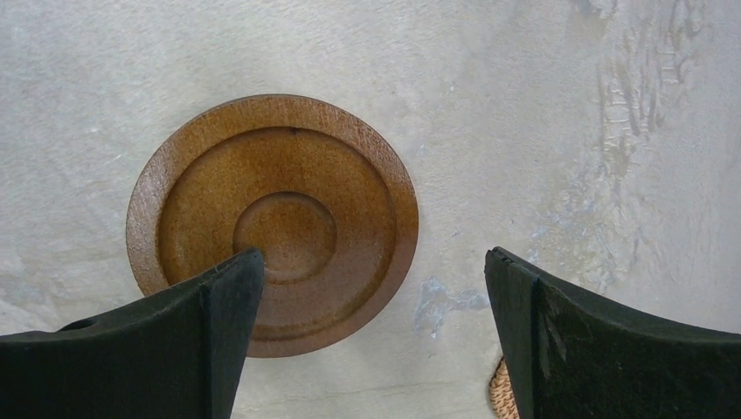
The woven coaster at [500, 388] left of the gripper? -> no
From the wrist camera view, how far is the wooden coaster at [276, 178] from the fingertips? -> about 48 millimeters
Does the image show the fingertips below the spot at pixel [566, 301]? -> no
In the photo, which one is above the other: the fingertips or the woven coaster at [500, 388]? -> the fingertips
